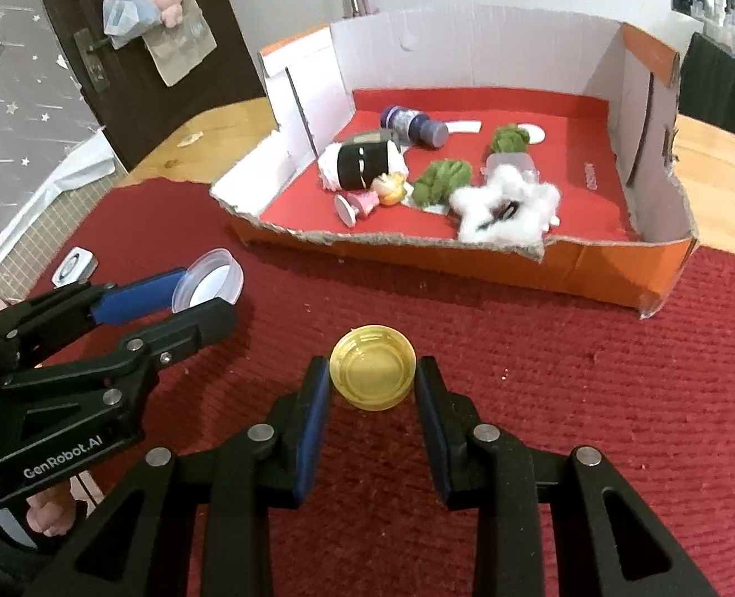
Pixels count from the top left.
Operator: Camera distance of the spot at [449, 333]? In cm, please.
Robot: Around 16.3 centimeters.
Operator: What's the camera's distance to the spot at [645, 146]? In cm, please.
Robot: 15.6 centimeters from the camera.
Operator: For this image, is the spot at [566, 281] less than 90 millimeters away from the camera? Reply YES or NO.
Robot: NO.
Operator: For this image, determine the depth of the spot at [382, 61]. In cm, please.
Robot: It's about 27.6 centimeters away.
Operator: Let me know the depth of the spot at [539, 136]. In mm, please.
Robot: About 239 millimeters.
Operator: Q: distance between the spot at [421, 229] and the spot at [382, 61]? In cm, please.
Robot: Looks like 20.3 centimeters.
